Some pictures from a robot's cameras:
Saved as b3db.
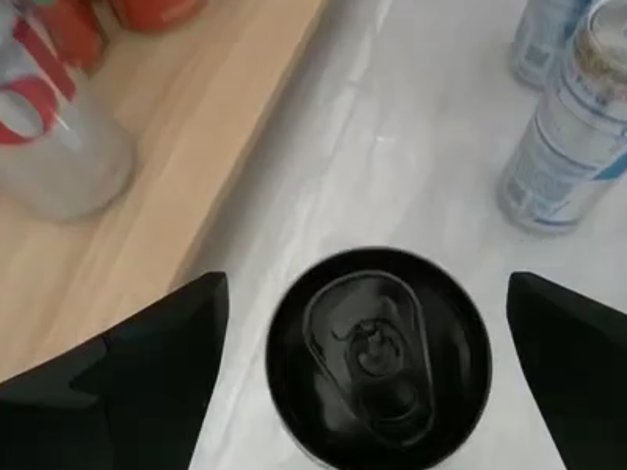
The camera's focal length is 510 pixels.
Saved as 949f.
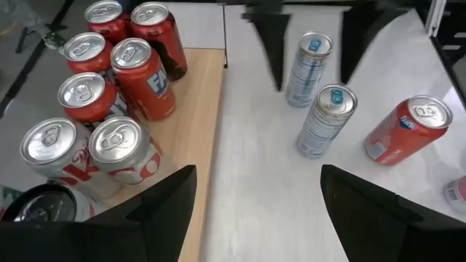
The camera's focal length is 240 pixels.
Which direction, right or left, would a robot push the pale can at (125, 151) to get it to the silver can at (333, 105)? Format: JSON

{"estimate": "right"}

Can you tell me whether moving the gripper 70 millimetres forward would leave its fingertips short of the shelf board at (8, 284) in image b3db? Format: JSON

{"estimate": true}

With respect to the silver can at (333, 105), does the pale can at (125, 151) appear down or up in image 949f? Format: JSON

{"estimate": "down"}

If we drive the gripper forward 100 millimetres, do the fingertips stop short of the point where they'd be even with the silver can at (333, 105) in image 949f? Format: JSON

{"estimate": true}

